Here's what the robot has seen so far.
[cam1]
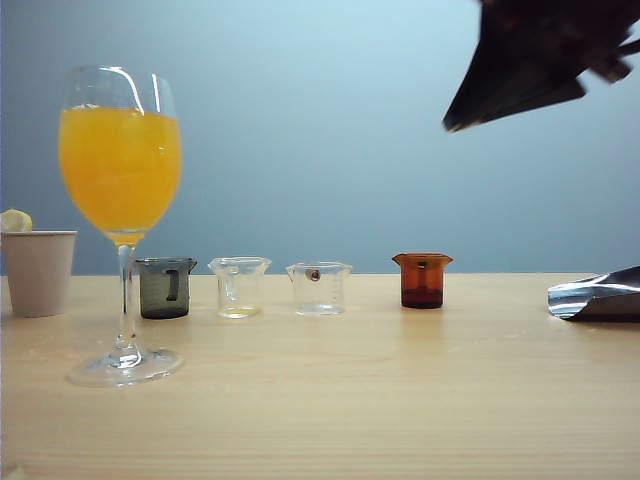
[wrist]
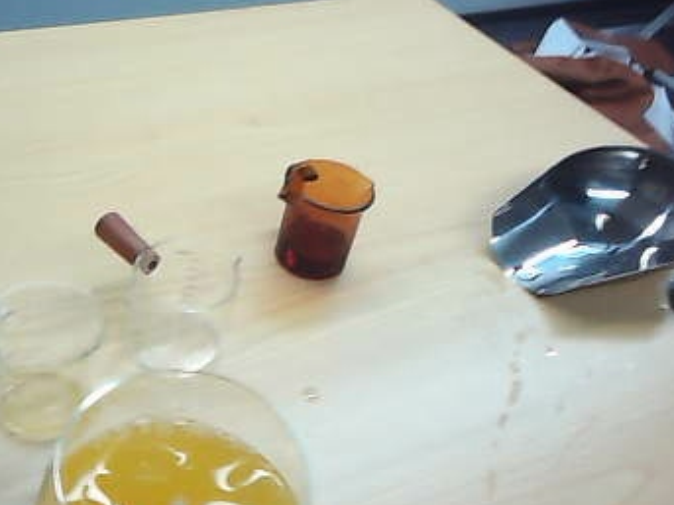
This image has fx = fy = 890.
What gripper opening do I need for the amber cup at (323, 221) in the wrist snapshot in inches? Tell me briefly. About 1.9 in.
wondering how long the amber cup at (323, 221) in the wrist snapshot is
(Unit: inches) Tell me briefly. Approximately 3.2 in.
